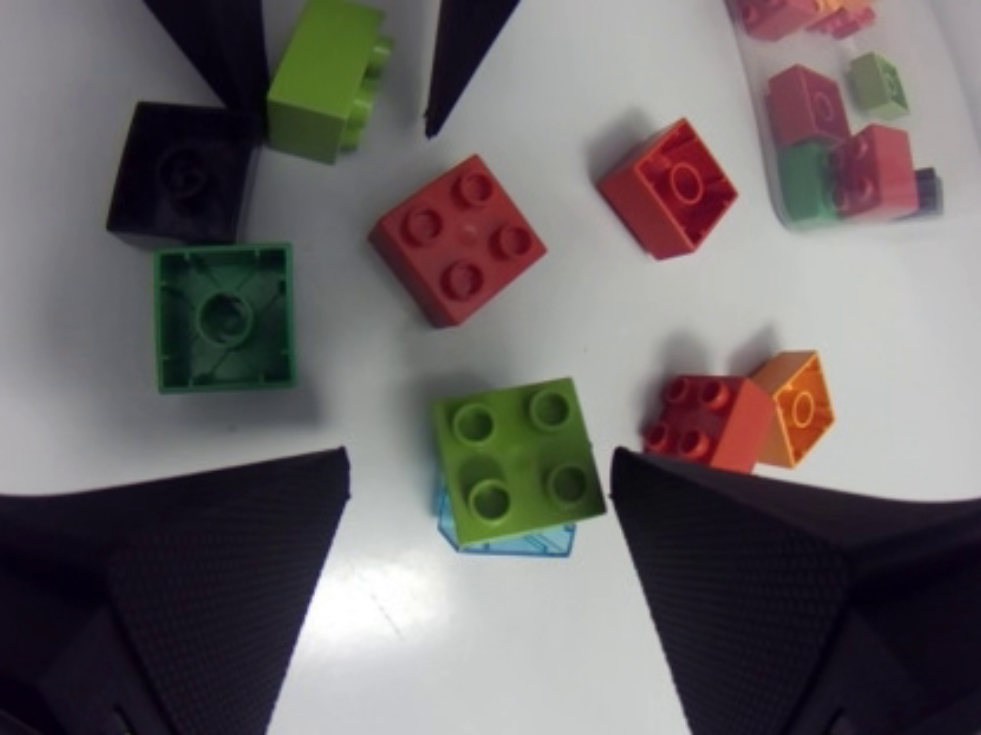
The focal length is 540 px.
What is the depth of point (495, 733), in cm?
14.4
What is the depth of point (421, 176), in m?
0.15
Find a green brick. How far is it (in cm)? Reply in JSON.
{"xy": [521, 457], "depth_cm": 10.9}
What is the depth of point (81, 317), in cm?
11.2
